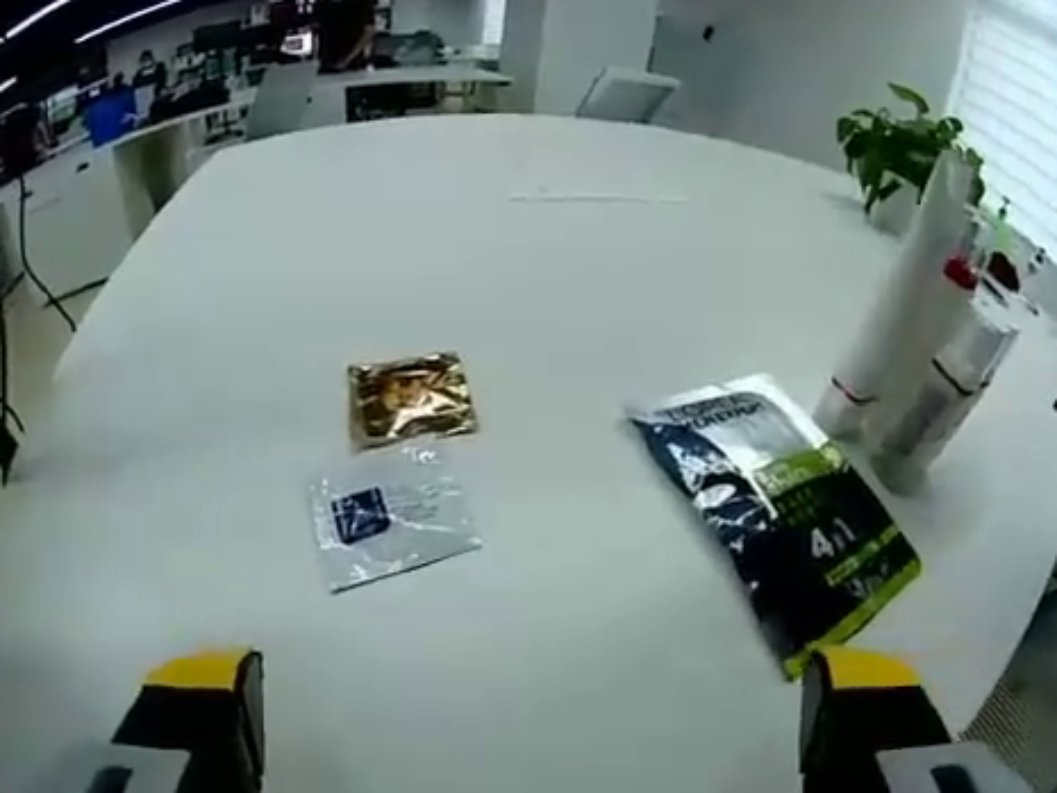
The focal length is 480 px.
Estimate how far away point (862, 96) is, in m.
1.573
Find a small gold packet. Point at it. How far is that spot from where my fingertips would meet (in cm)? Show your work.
Where the fingertips would meet: pixel (522, 624), depth ≈ 12.4 cm
Small gold packet: pixel (412, 396), depth ≈ 24.8 cm
Forward = object depth − fingertip depth = 24.8 − 12.4 = 12.4 cm
Right of the fingertips ≈ -6.0 cm
Down from the fingertips ≈ -7.3 cm
Distance = √(forward² + right² + down²) = √(12.4² + (-6.0)² + (-7.3)²) = 15.6 cm
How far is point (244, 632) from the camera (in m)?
0.153
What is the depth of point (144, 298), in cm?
30.6
